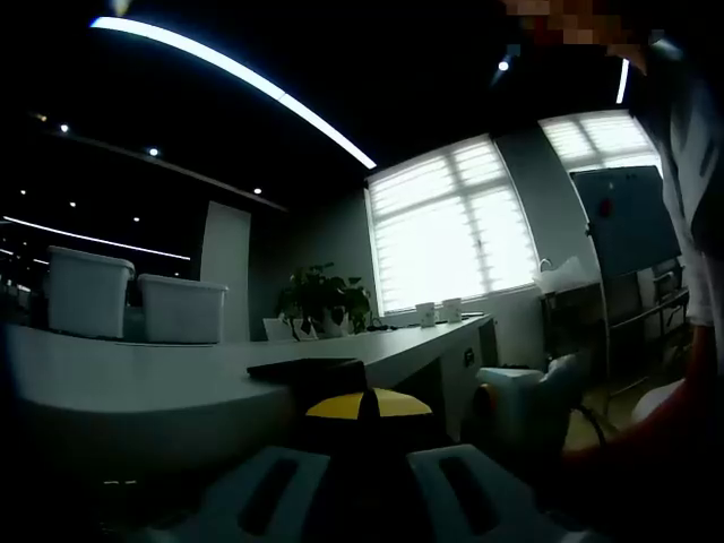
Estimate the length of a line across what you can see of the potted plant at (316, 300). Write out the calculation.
Physical size ≈ 38.9 cm
Endpoints: (278, 304), (368, 296)
Size in pixels = √((368 − 278)² + (304 − 296)²) = 90 px
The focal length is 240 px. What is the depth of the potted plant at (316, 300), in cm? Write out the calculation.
Distance from the camera = focal length × physical size / size in pixels = 240 × 38.9 / 90 = 103.7 cm
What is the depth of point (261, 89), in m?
1.341
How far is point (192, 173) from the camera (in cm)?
216.7
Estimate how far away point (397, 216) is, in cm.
269.1
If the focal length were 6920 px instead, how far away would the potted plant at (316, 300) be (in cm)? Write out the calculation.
Distance from the camera = focal length × physical size / size in pixels = 6920 × 38.9 / 90 = 2991.0 cm
